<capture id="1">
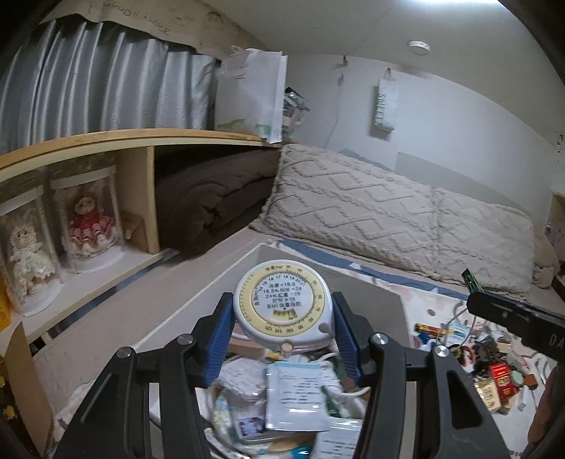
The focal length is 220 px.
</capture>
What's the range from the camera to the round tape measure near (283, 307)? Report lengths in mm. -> 105 mm.
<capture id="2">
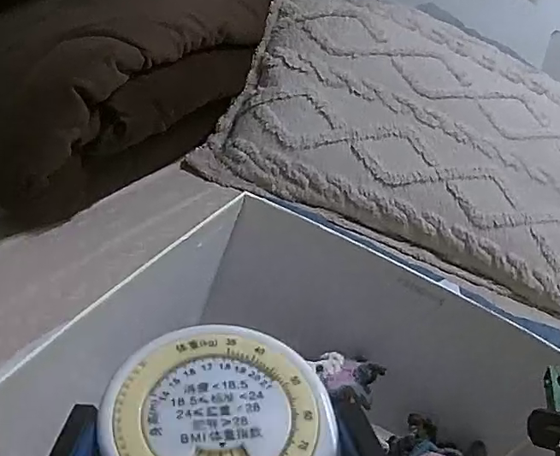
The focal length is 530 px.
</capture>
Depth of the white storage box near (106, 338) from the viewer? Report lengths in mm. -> 205 mm.
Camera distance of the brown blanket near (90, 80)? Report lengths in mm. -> 414 mm.
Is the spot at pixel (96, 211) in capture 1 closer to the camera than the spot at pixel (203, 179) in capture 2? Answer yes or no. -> Yes.
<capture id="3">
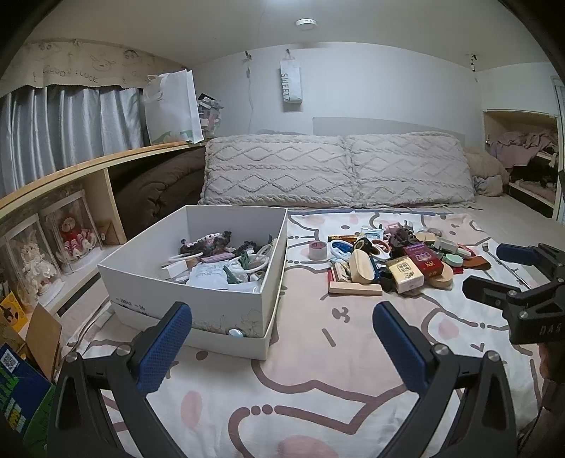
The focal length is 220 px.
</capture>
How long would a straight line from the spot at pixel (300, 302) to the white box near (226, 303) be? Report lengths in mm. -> 177 mm.
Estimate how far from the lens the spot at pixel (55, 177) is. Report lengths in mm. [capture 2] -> 420 mm.
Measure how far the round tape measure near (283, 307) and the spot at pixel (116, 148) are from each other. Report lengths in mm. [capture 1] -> 395 mm.
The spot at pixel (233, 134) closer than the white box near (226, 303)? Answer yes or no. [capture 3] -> No.
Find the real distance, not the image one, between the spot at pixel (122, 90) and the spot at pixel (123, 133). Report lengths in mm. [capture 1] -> 400 mm.
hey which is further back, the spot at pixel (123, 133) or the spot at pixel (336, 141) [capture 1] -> The spot at pixel (336, 141).
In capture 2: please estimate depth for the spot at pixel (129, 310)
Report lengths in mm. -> 220 mm.
